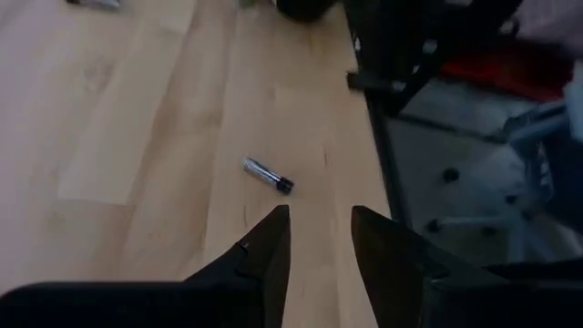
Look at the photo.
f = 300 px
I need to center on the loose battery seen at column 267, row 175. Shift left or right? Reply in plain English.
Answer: From the hand's current position, the loose battery seen at column 267, row 175 is to the left.
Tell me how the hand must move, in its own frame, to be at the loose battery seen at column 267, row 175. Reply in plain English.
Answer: The hand-frame displacement from the fingertips to the loose battery seen at column 267, row 175 is 0.031 m left, 0.029 m down and 0.116 m forward.
